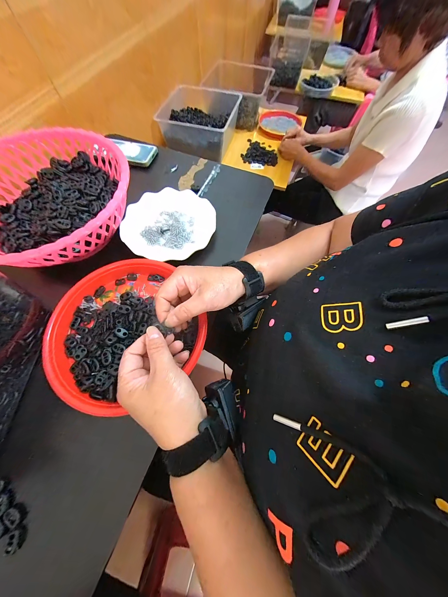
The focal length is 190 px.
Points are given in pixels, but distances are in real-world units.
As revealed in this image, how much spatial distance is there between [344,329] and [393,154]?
82.9 cm

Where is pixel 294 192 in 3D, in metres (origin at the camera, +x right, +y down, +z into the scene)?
(0.342, -0.518, 0.938)

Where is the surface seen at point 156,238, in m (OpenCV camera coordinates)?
(-0.138, -0.122, 0.393)

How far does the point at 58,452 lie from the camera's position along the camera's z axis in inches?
11.32

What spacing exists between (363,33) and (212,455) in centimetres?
275.3

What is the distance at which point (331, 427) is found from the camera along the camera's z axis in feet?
0.48

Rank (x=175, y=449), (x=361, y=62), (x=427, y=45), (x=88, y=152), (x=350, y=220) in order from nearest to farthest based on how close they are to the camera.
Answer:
(x=175, y=449), (x=350, y=220), (x=88, y=152), (x=427, y=45), (x=361, y=62)

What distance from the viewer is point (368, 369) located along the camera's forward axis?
6.23 inches

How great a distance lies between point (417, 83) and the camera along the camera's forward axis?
536mm

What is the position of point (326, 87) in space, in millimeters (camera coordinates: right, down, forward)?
(587, -1209, 1107)

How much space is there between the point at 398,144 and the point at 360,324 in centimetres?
80.2

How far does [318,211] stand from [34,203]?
1.10m

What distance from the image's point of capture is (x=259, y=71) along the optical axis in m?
0.96

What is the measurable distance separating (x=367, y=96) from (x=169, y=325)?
5.732 feet

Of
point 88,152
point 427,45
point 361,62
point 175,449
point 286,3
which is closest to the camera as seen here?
point 175,449

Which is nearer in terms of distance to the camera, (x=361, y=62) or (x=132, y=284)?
(x=132, y=284)

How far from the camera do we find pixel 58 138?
374 millimetres

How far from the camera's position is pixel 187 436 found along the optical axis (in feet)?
0.58

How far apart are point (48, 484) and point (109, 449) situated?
0.247 feet

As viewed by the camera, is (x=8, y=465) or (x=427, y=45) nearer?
(x=8, y=465)

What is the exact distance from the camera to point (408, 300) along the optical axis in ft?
0.52

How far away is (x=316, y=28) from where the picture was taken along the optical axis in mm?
1436

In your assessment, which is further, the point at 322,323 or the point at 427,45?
the point at 427,45
